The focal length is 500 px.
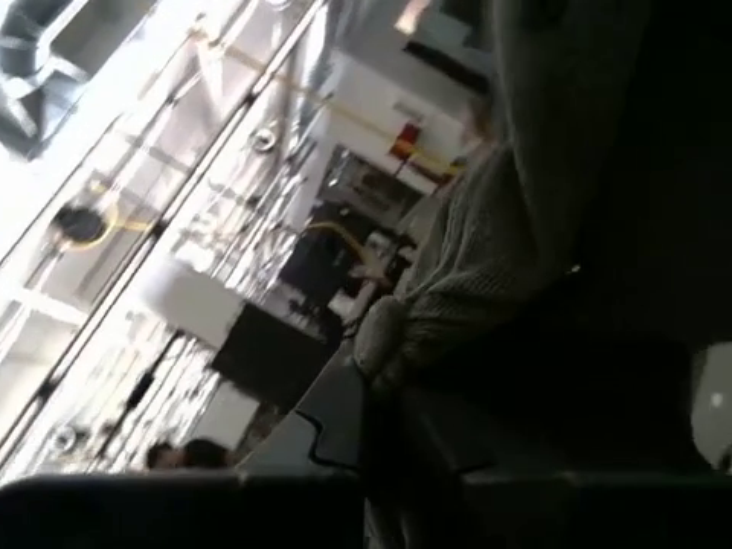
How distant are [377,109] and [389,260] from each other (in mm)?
2864

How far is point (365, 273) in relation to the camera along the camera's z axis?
302.2cm

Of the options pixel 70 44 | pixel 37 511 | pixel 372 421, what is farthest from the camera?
pixel 70 44

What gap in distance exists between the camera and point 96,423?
342.0 centimetres

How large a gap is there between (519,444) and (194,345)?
12.596ft

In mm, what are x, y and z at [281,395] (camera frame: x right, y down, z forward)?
(-531, 754, 3030)

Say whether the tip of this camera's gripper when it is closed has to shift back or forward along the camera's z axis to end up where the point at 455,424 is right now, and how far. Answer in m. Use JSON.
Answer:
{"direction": "back", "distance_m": 0.039}

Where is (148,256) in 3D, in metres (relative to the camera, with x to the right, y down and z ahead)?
(-1.623, -0.131, 3.556)

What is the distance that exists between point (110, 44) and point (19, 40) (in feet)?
2.085

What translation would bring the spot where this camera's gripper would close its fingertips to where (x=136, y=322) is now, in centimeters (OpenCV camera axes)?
(-171.4, 33.8, 343.1)

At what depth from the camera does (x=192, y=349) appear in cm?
362.3

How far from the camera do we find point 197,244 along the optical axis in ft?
12.848

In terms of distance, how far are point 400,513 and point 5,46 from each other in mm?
2571

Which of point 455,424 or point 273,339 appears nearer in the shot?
point 455,424

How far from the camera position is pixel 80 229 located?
3413 mm

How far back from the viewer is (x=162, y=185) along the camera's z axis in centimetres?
375.8

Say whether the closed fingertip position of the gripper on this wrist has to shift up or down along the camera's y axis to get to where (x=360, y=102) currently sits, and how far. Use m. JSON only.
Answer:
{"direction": "up", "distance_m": 1.856}

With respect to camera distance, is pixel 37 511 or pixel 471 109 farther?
pixel 471 109

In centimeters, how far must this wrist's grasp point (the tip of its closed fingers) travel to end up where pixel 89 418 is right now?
401.0

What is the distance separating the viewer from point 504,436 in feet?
0.223

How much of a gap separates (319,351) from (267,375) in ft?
1.205

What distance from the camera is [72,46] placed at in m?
2.443

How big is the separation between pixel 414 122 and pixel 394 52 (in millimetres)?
760

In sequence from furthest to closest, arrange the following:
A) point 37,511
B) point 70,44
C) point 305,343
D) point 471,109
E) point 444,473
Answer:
point 471,109 > point 305,343 > point 70,44 > point 444,473 > point 37,511

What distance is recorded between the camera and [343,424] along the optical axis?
70 millimetres

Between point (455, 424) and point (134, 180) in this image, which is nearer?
point (455, 424)

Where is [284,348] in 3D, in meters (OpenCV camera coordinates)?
(-0.541, 0.486, 3.208)
